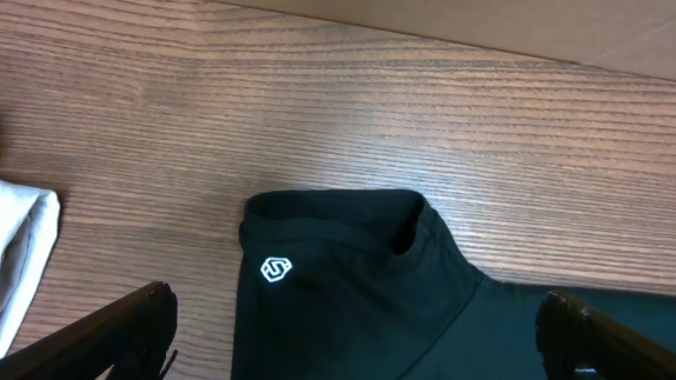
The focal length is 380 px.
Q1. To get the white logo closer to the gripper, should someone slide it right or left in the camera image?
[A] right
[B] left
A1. [A] right

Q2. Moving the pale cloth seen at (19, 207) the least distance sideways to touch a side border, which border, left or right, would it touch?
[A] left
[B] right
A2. [A] left

